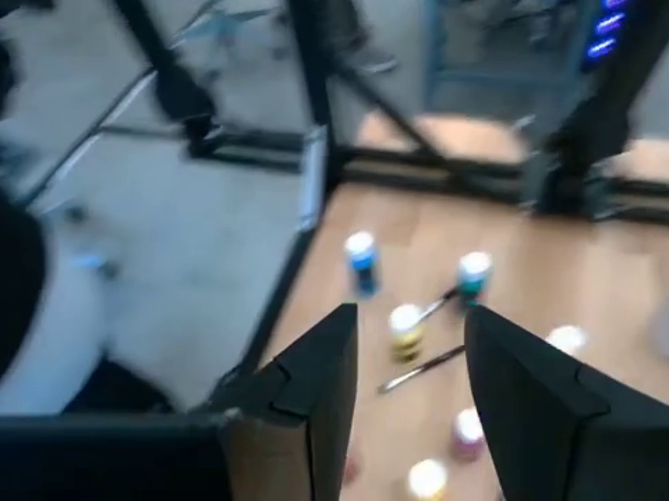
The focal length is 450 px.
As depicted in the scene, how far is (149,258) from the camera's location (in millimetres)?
1842

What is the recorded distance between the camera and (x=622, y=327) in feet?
1.742

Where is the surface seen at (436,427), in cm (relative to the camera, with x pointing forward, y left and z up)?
(49.9, -11.5, -19.9)

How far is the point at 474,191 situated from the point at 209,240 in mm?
1376

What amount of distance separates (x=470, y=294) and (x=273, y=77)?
2238 millimetres

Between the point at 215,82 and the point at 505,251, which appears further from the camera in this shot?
the point at 215,82

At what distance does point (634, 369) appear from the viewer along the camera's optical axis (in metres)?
0.499

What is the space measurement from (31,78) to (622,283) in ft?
10.777

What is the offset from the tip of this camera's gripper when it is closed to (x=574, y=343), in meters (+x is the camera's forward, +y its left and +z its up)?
(0.328, -0.222, -0.076)

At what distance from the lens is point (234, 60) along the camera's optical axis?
8.664 feet

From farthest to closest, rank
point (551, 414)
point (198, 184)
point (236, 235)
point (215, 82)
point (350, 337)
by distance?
1. point (215, 82)
2. point (198, 184)
3. point (236, 235)
4. point (350, 337)
5. point (551, 414)

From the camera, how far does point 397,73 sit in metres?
2.278

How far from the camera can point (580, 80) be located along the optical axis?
2.096m

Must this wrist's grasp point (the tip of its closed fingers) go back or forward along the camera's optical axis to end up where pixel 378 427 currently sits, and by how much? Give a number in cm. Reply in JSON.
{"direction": "forward", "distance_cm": 40.2}

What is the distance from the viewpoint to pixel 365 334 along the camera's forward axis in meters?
0.581

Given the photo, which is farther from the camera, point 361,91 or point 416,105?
point 416,105

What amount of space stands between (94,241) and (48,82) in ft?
4.670

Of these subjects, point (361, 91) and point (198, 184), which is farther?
point (198, 184)

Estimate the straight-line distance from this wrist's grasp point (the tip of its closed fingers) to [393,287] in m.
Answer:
0.515

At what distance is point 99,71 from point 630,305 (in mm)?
3031

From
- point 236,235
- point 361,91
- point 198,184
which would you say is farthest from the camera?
point 198,184

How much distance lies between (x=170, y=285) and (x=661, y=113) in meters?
2.237

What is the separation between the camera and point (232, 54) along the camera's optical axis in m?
2.677

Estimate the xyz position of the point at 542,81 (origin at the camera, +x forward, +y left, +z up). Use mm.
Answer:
(1776, -855, 695)

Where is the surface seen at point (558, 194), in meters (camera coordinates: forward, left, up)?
(0.625, -0.323, 0.082)

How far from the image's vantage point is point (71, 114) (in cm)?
252.2

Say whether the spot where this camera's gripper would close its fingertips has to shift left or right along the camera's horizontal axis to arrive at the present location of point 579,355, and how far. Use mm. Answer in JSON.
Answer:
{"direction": "right", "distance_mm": 275}
